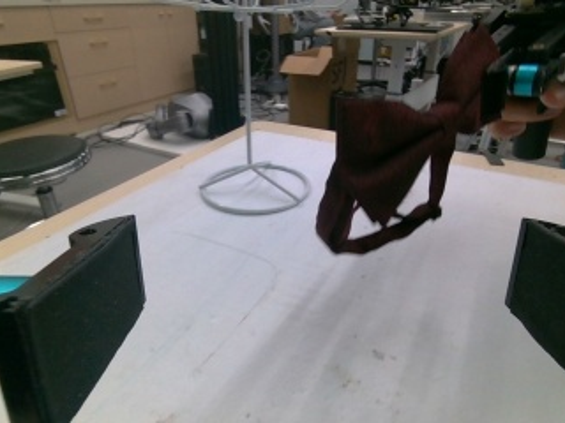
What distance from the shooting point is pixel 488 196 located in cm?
46.5

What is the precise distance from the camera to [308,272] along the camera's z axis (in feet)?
1.117

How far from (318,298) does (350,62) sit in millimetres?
2360

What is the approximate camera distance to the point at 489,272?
33.9 cm

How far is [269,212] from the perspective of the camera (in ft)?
1.412

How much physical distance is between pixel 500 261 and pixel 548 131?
0.128m

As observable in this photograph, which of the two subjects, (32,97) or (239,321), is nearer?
(239,321)

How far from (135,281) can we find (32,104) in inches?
112.83

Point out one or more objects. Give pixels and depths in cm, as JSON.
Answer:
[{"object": "cloth", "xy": [387, 150], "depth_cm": 17.7}]

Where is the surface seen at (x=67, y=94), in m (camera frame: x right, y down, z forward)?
(-1.421, -0.778, 2.539)

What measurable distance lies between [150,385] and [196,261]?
129mm

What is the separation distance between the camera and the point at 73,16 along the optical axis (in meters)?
2.419

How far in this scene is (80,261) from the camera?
0.202ft

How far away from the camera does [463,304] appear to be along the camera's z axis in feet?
0.998

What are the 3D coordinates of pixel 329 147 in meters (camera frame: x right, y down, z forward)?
(0.074, -0.102, 0.609)

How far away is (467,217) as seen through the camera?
421mm

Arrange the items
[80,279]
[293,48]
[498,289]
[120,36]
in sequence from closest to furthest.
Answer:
[80,279] < [498,289] < [120,36] < [293,48]

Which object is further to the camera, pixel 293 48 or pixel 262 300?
pixel 293 48
